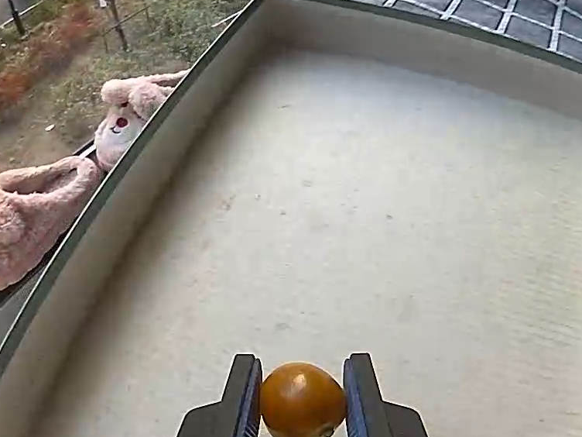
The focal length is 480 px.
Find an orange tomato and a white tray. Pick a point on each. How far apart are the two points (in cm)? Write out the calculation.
Orange tomato: pixel (302, 404), depth ≈ 10.7 cm
White tray: pixel (415, 212), depth ≈ 19.0 cm
Gap across the image ≈ 6.8 cm
Depth gap = 19.0 - 10.7 = 8.3 cm
Total distance = √(gap across the image² + depth gap²) = √(6.8² + 8.3²) = 10.7 cm
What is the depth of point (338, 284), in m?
0.17
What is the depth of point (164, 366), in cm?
15.3
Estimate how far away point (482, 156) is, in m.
0.21
